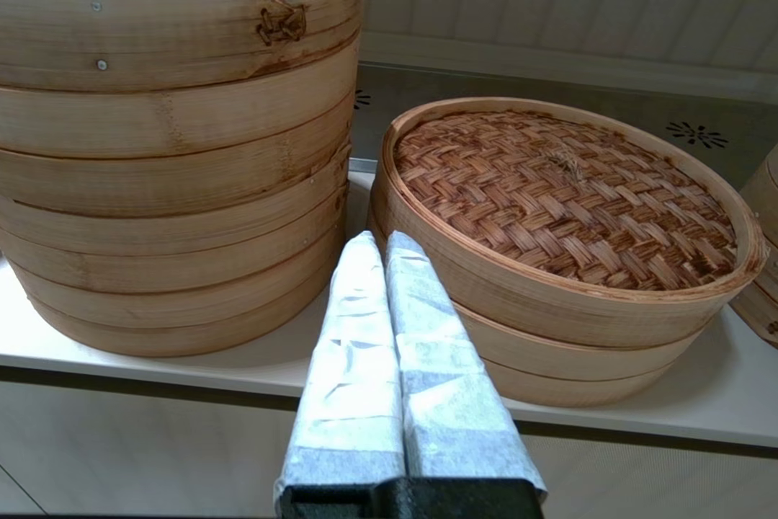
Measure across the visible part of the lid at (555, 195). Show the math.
Actual span ≈ 23.9 cm
Opposite edges: (395, 158), (734, 237)
Apparent span = √((734 − 395)² + (237 − 158)²) = 348 px
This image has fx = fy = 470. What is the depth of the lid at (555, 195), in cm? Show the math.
Distance = focal length × actual span ÷ apparent span = 470 × 23.9 ÷ 348 = 32.3 cm
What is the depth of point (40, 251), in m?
0.269
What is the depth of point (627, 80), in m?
0.723
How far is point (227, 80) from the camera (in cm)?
21.5
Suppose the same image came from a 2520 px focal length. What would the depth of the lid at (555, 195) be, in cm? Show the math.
Distance = focal length × actual span ÷ apparent span = 2520 × 23.9 ÷ 348 = 173.1 cm
